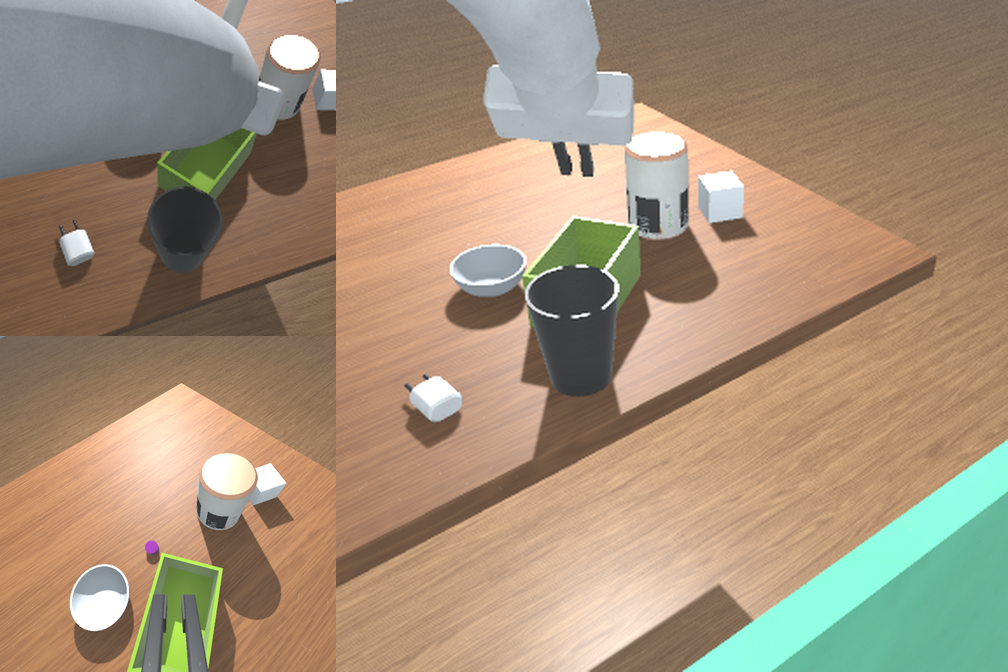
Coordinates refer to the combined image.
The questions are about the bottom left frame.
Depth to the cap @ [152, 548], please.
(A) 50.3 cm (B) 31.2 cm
(B)
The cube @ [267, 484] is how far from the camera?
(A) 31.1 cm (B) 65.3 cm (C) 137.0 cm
(A)
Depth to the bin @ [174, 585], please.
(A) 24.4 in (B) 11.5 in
(B)
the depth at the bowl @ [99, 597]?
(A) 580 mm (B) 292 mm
(B)
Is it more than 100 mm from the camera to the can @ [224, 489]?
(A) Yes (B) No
(A)
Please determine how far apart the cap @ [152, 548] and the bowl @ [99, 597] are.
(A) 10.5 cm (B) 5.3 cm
(A)
